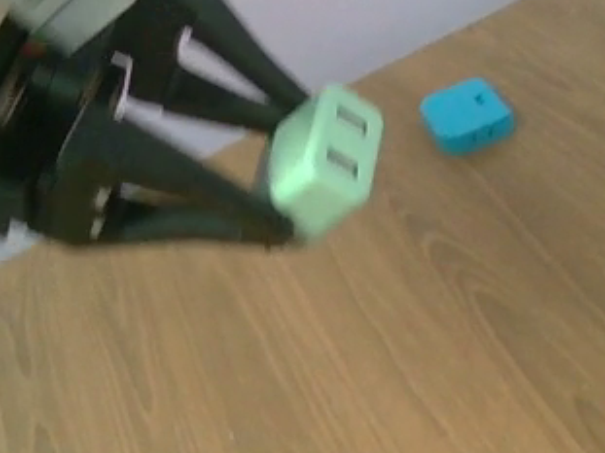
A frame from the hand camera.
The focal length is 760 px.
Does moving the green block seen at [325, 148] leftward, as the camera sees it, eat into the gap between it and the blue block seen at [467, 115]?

no

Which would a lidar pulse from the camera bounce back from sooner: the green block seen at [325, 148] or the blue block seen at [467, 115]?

the green block

